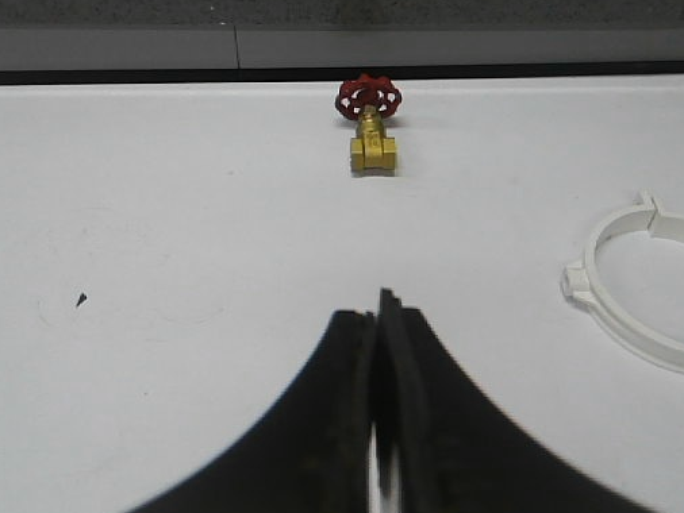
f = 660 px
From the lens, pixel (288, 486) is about 0.065 m away.
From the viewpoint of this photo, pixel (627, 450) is 0.352 m away.
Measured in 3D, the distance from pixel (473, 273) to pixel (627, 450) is 0.136 m.
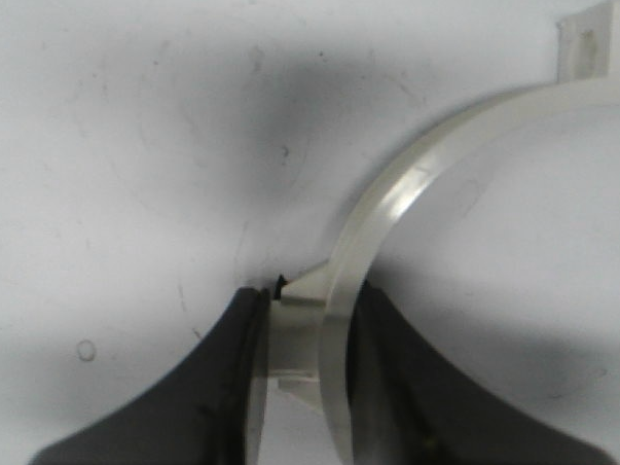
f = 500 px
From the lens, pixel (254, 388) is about 0.092 m away.
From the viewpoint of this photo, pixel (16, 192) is 0.119 m away.
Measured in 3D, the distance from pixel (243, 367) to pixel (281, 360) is 0.038 m.
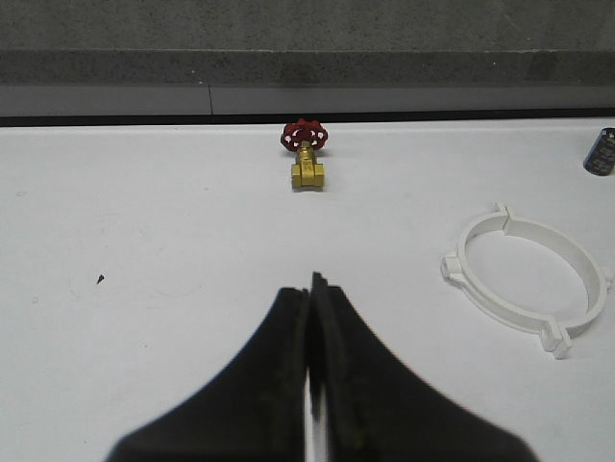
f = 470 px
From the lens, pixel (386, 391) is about 0.071 m away.
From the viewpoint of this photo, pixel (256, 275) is 0.417 m away.
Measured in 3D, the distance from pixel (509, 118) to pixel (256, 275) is 0.396 m.
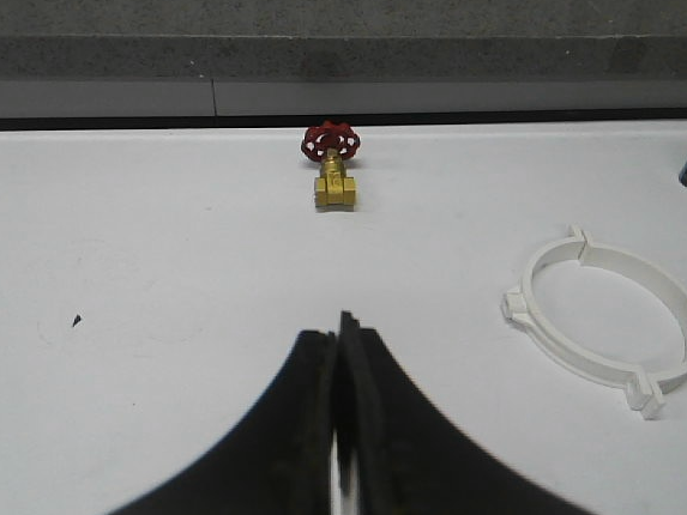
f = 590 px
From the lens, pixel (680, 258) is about 0.463 m away.
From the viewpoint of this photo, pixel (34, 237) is 0.461 m away.
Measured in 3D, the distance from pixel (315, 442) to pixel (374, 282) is 0.369 m.
